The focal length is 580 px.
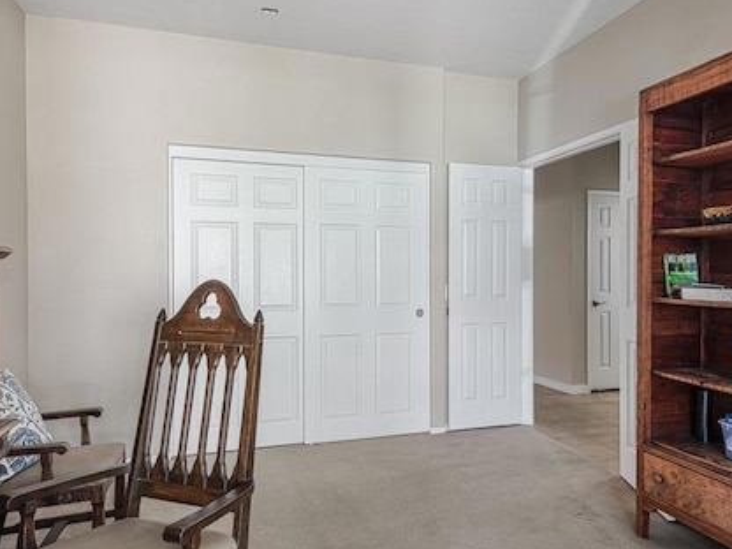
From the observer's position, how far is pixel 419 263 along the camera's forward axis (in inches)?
177

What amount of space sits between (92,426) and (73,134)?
1884 millimetres

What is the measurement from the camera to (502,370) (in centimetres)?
463

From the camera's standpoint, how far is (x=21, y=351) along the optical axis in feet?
12.0

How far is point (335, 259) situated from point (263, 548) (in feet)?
7.08

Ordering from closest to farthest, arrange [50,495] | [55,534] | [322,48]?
[50,495]
[55,534]
[322,48]

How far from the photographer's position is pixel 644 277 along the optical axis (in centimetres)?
266

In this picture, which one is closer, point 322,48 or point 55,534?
point 55,534

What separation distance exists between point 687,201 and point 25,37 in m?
3.96

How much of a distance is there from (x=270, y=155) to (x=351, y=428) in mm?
2087

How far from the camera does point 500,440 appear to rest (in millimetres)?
4216

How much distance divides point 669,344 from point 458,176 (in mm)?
2284

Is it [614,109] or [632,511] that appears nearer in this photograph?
[632,511]

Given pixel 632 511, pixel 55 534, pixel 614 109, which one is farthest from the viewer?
pixel 614 109

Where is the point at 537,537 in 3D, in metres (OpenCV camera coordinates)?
(0.81, 1.23, 2.63)

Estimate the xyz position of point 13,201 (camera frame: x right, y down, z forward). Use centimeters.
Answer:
(-203, -42, 352)

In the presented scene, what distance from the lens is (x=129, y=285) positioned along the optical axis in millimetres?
3950

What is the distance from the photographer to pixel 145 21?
3.83m

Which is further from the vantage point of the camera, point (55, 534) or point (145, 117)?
point (145, 117)

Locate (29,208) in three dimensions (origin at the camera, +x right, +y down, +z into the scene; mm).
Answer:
(-2092, -412, 3789)

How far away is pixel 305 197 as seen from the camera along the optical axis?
424cm

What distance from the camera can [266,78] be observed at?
4169 mm

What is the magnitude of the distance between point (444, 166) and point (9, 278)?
9.84 feet
